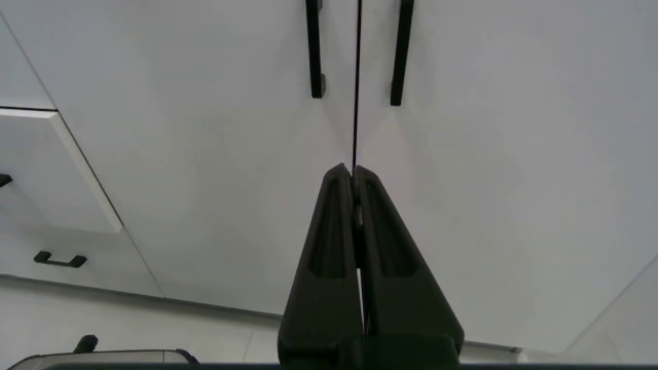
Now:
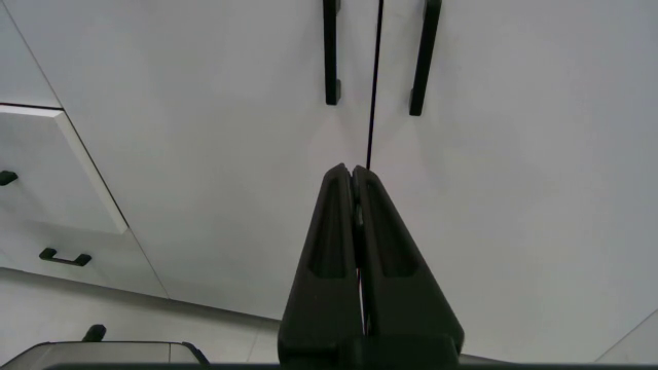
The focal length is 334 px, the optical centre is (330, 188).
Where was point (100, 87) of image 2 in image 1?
[94, 88]
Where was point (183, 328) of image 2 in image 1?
[179, 327]
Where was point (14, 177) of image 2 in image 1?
[9, 179]
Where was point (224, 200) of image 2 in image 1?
[217, 196]
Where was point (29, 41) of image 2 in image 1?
[24, 44]
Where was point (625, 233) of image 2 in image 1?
[597, 215]
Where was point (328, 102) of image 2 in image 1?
[314, 95]
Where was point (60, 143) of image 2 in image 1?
[55, 144]
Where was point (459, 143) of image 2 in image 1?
[438, 133]
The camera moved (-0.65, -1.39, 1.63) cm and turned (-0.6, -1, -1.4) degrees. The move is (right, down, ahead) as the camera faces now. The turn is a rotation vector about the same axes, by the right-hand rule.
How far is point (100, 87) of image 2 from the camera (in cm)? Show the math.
Same point in image 1: (94, 88)
Lens distortion: small
Corrected for the turn = (94, 88) rotated by (0.6, 1, 1.4) degrees = (104, 80)
Shift in y = 80 - 87 = -7 px, too small to triangulate
Depth by eye: about 37.5 cm
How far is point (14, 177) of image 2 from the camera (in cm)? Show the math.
Same point in image 1: (9, 179)
Lens distortion: too large to triangulate
Depth by eye: about 49.4 cm
